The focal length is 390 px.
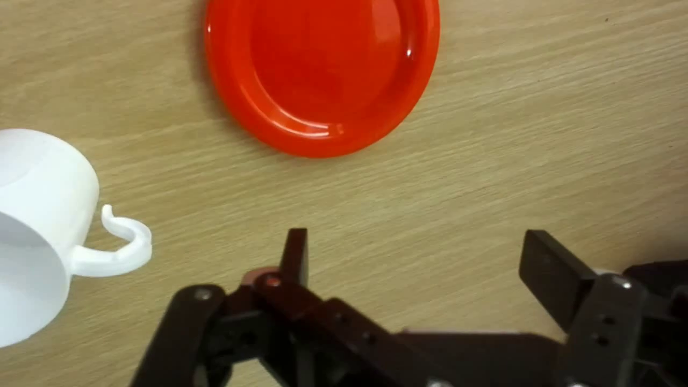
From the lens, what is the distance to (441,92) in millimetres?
269

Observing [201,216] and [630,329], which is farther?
[201,216]

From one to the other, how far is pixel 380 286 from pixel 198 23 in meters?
0.23

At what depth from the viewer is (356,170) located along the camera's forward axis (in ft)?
0.90

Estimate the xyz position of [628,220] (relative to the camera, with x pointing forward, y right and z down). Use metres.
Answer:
(0.393, 0.284, 0.024)

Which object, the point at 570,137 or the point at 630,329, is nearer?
the point at 630,329

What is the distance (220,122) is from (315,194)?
7.9 centimetres

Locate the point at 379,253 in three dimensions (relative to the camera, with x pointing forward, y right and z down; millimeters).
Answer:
(314, 28, 46)

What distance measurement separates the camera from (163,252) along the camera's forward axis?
258 millimetres

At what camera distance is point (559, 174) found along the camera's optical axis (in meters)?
0.34

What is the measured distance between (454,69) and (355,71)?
0.235 feet

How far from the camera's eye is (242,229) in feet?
0.88

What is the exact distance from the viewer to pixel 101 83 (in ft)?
0.67

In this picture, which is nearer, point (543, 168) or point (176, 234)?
point (176, 234)

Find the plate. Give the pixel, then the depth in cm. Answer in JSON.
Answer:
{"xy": [322, 64], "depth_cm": 23.3}

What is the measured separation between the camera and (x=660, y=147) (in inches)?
14.15

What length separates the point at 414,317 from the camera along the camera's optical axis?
14.18 inches

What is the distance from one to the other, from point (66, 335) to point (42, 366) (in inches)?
1.24
